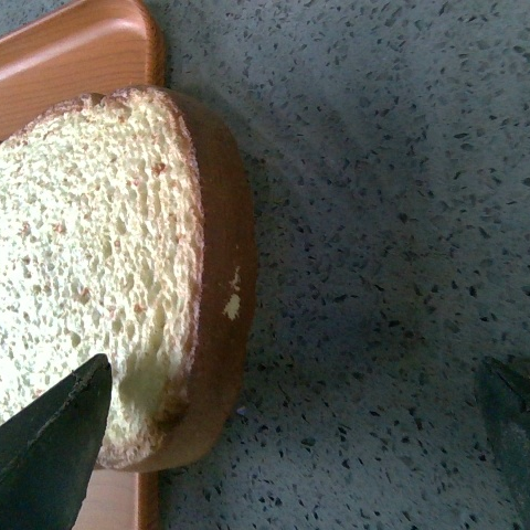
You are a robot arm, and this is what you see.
Query: From the jaws, how far left or right is the wooden tray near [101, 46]?
Result: 2.8 inches to the left
Query: Tool tip moves 9 inches along its heading. Still short of the wooden tray afterwards? (yes/no)
Result: No
